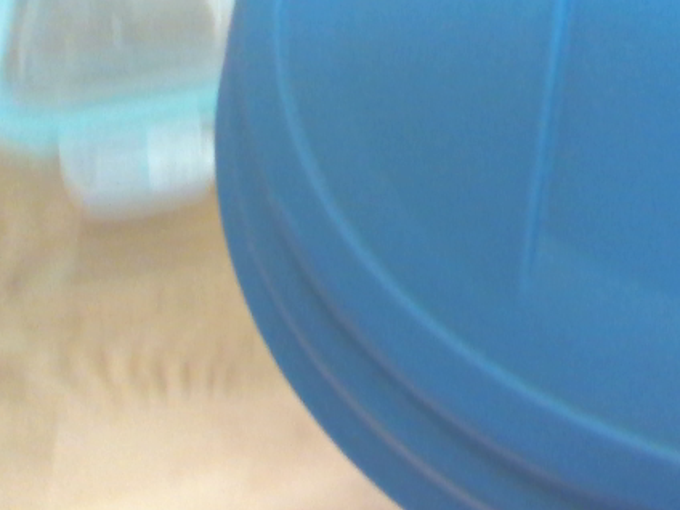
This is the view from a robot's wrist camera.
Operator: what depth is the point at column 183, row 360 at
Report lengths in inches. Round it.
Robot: 12 in
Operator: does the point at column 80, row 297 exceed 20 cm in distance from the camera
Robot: yes
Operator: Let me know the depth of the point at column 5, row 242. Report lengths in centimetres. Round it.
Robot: 35 cm
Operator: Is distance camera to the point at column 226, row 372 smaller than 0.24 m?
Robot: no
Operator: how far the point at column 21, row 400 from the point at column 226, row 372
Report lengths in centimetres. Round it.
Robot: 7 cm
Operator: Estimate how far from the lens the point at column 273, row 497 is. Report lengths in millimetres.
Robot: 290 mm
